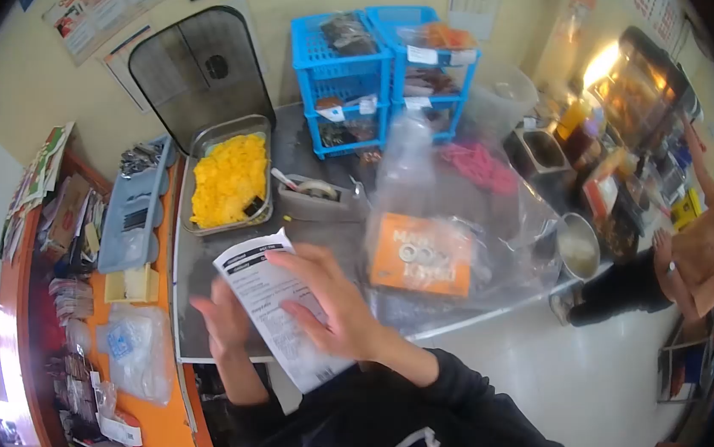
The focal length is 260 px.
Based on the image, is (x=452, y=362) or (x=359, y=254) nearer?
(x=452, y=362)

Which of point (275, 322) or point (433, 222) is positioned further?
point (433, 222)

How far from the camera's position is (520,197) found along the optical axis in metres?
0.316

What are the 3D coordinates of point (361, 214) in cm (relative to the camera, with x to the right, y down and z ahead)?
(1.0, -2.1, 63.1)

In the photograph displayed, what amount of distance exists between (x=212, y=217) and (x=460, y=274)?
24.88 inches

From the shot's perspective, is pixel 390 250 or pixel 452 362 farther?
pixel 390 250

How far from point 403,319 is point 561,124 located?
95.4 cm

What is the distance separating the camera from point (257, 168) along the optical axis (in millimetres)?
673

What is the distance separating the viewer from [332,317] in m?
0.235

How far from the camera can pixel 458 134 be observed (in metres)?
0.730

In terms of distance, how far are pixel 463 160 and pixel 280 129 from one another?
1.867 ft

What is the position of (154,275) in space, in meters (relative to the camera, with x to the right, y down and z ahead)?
(-0.573, 0.143, 0.572)

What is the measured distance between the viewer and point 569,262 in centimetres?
57.7

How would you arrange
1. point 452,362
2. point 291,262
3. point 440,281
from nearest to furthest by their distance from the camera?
point 291,262 → point 452,362 → point 440,281

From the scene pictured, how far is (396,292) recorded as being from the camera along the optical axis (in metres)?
0.580

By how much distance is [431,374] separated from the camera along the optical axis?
0.939 ft

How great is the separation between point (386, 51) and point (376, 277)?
48.5cm

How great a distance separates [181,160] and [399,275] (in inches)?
34.28

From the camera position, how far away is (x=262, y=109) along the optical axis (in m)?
0.888

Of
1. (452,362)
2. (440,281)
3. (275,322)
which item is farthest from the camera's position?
(440,281)

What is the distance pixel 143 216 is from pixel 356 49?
759 mm

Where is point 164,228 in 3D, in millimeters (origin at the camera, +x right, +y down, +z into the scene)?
(-628, 10, 694)

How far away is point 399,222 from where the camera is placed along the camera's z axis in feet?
2.013
